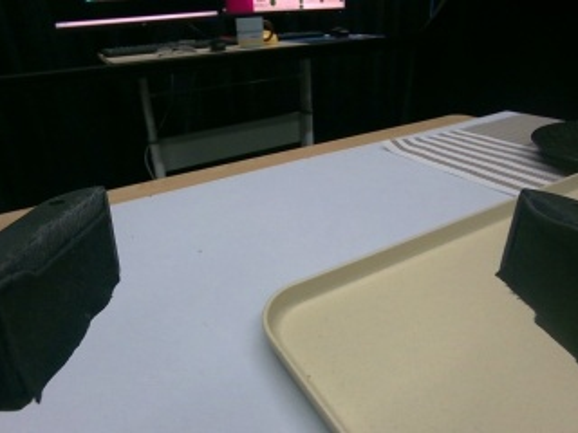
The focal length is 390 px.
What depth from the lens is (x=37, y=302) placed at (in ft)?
0.217

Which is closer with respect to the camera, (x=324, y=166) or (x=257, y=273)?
(x=257, y=273)

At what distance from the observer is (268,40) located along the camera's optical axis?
1.437m

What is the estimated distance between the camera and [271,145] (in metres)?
1.791

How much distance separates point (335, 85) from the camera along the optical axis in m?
1.932

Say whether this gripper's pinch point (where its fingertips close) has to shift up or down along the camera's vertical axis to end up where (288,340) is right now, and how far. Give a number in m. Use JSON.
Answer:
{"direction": "down", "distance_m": 0.070}

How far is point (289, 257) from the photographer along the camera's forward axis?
0.312 meters

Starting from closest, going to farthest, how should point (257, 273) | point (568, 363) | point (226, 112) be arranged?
point (568, 363), point (257, 273), point (226, 112)

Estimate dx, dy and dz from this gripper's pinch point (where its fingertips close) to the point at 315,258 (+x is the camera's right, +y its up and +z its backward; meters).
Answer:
(0.013, -0.031, -0.197)

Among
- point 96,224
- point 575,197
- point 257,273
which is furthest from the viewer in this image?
point 575,197

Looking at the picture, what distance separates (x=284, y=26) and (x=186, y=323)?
66.24 inches

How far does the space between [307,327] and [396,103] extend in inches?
80.09

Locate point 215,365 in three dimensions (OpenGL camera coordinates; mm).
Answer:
(-41, -84, -219)

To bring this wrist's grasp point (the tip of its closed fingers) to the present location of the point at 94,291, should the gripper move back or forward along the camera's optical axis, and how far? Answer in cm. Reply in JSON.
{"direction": "back", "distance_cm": 2.9}

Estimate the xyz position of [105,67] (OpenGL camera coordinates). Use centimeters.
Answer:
(-51.8, 42.1, -109.2)

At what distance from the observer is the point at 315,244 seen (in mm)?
327

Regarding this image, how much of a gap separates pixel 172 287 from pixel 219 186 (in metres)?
0.185

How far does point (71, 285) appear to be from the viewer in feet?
0.245

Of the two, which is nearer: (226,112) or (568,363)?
(568,363)

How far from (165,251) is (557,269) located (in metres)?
0.299

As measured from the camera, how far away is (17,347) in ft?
0.202

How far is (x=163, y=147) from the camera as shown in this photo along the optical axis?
1694mm

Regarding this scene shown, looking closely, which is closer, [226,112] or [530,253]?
[530,253]

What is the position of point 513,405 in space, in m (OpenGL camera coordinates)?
(0.105, -0.088, -0.184)

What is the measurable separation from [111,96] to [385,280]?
1721mm

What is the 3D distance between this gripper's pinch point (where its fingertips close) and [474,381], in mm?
145

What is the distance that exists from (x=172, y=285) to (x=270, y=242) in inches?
3.51
